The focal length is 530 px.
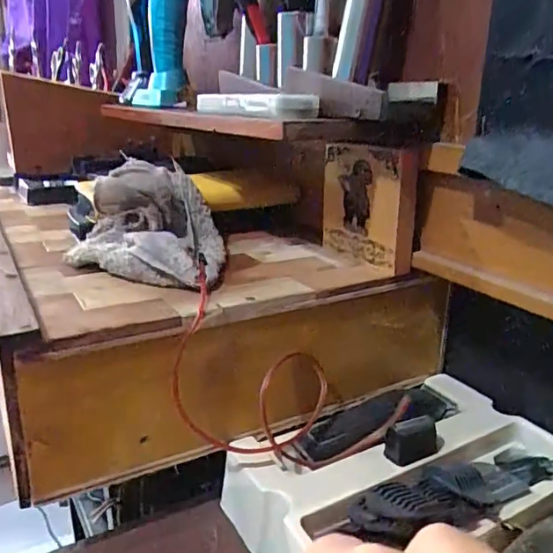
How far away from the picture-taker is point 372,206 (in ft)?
1.397

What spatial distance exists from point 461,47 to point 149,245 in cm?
25.6

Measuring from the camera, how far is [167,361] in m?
0.341

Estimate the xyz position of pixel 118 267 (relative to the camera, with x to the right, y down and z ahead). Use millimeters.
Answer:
(-119, -7, 396)

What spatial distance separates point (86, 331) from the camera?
0.318 metres

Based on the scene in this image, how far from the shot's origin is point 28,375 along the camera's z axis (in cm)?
30.1

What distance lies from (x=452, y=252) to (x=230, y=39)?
1.229 feet

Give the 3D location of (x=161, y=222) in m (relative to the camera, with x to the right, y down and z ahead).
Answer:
(-0.095, -0.045, 0.436)

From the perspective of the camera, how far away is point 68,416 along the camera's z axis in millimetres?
322

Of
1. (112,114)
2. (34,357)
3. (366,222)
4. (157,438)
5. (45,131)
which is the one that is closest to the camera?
(34,357)

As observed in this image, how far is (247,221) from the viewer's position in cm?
57.8

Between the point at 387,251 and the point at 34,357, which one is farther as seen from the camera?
the point at 387,251

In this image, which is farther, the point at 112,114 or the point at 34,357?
the point at 112,114

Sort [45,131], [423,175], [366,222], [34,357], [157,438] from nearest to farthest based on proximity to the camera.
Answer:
[34,357] → [157,438] → [423,175] → [366,222] → [45,131]

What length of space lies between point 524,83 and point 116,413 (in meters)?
0.323

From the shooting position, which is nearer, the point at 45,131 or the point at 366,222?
the point at 366,222

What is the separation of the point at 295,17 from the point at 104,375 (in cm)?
33.2

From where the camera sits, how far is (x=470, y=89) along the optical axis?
1.187 feet

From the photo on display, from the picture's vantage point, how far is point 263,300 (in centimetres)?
36.8

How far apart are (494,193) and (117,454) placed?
0.303 metres

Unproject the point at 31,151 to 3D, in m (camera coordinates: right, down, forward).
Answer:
(-0.392, -0.199, 0.840)

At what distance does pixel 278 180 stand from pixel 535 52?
26.8cm

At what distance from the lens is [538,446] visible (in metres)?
0.395
